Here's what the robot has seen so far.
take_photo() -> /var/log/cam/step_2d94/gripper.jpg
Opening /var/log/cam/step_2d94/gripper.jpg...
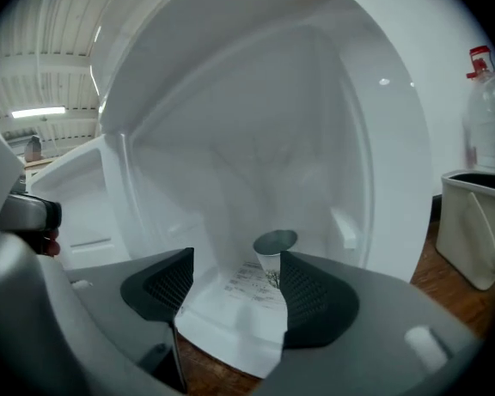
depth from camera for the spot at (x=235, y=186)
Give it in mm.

273

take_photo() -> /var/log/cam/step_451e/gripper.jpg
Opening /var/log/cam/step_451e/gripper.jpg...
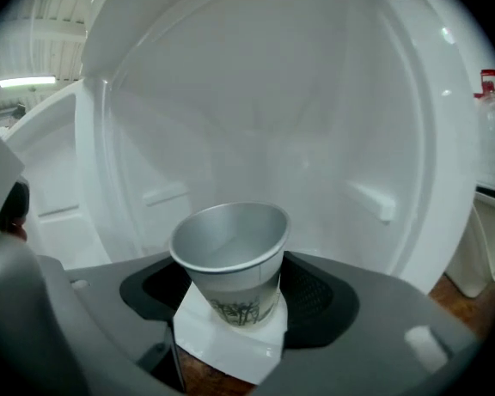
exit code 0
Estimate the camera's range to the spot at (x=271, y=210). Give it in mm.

85

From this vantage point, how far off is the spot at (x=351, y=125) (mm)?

145

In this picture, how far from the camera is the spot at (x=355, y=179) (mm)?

169

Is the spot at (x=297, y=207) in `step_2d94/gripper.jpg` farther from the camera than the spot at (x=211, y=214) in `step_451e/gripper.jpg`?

yes

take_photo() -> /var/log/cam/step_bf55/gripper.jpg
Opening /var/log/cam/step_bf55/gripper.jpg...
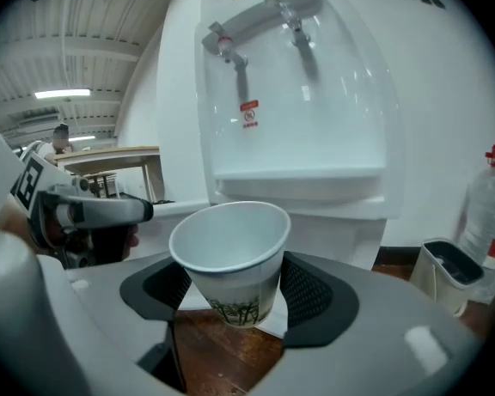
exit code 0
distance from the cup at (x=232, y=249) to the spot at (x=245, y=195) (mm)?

106

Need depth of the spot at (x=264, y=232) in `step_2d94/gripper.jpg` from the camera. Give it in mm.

273

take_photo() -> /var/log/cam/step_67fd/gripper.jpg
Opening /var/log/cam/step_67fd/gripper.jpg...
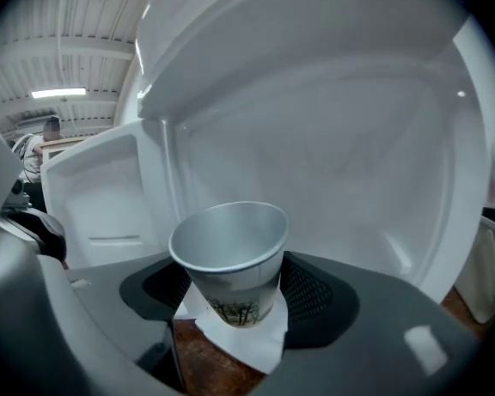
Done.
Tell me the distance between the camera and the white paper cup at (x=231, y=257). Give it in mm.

101

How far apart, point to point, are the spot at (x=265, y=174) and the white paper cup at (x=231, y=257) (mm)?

197

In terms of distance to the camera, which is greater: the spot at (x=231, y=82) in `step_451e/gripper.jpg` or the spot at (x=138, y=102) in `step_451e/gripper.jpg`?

spot at (x=231, y=82) in `step_451e/gripper.jpg`

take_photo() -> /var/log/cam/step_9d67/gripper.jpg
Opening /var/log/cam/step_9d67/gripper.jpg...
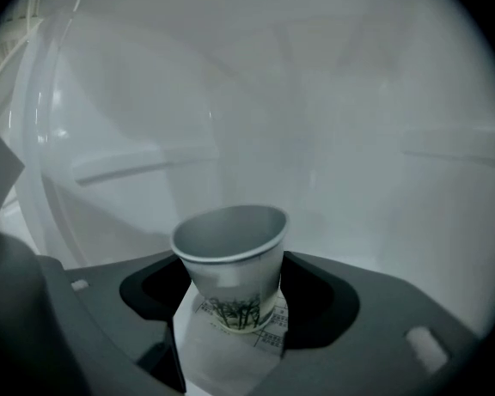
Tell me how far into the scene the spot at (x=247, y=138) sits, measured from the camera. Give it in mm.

134

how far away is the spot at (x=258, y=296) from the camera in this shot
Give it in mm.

68

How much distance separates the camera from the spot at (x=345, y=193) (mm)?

118

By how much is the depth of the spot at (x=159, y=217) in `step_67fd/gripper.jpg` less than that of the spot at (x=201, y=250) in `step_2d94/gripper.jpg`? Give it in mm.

82

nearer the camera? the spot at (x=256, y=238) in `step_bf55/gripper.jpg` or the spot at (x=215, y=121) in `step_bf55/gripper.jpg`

spot at (x=256, y=238) in `step_bf55/gripper.jpg`

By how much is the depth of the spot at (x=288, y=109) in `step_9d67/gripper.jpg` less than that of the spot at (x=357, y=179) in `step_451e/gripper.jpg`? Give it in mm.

57

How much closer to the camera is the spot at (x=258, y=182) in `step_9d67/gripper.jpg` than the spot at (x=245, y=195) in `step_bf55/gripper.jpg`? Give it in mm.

48

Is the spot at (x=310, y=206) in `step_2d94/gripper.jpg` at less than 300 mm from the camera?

yes

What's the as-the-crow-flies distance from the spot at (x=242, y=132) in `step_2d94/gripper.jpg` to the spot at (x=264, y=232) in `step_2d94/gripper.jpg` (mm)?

209

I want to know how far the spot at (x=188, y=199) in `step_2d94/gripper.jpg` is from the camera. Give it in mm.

225

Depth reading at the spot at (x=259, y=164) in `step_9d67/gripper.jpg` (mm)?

140

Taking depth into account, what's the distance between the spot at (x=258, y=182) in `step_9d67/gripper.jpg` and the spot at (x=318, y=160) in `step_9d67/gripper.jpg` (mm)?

68

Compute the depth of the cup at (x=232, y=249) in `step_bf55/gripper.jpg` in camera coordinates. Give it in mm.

101

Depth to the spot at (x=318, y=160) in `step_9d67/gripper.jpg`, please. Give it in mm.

117

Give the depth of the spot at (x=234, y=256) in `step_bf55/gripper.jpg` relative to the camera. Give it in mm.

101

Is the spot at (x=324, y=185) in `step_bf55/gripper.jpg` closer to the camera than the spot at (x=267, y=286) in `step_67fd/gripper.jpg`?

no

